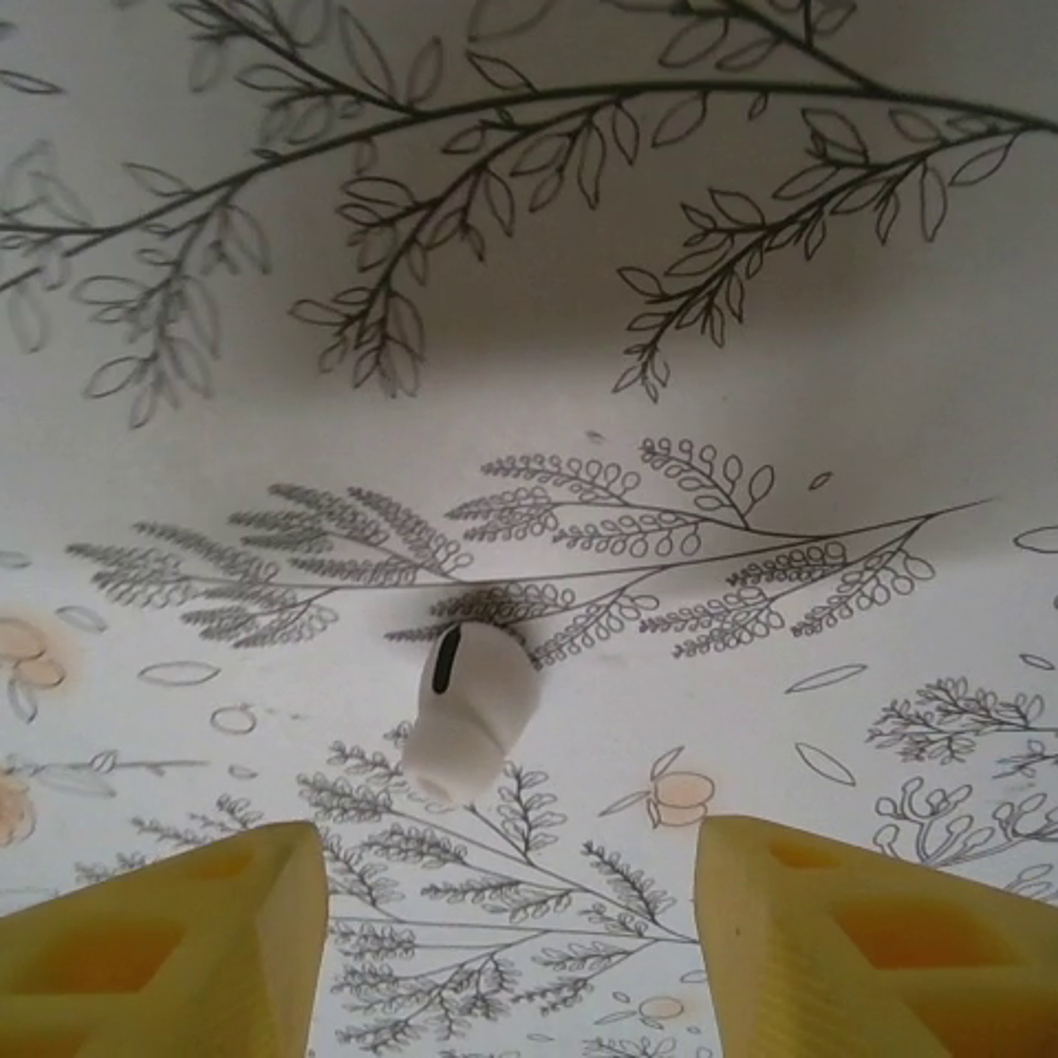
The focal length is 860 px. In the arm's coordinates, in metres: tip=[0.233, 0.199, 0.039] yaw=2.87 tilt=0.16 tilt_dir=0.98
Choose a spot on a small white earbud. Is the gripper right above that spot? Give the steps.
Small white earbud: at (468, 708)
Spot straight below the gripper: (515, 729)
Gap right in the image ≈ -0.006 m
Gap up in the image ≈ 0.004 m
Image right, in the arm's axes = (cos(yaw), sin(yaw)) = (cos(2.87), sin(2.87)) = (-0.963, 0.268)
Image up, in the arm's axes = (-sin(yaw), cos(yaw)) = (-0.268, -0.963)
Move = gap right * image right + gap up * image up = -0.006 * (-0.963, 0.268) + 0.004 * (-0.268, -0.963) = (0.005, -0.005) m
Goal = tip + move = (0.233, 0.199) + (0.005, -0.005) = (0.238, 0.194) m
Distance to move = sqrt(0.005^2 + (-0.005)^2) = 0.007 m
Lined up (within 0.02 m)? 0.007 < 0.02, so yes
